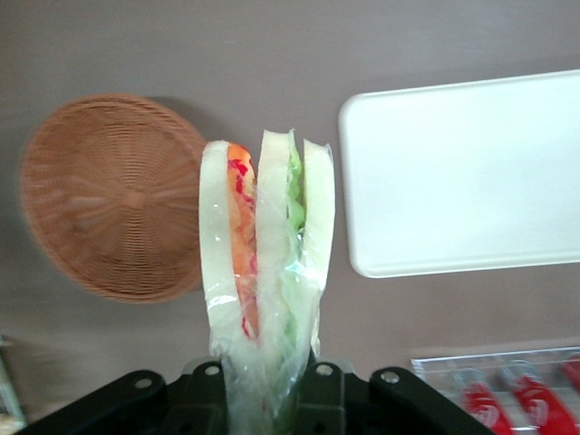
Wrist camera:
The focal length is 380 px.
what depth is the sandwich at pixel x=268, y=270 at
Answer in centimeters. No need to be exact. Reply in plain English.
That's 13cm.
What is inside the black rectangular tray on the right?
Nothing, and that tray is white
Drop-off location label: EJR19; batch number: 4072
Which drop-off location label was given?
EJR19
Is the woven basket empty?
Yes, it's empty
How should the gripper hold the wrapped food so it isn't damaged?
Gently, without squeezing it
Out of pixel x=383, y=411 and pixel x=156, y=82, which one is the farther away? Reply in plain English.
Pixel x=156, y=82, by depth.
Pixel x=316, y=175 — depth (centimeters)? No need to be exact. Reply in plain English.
Approximately 15cm.
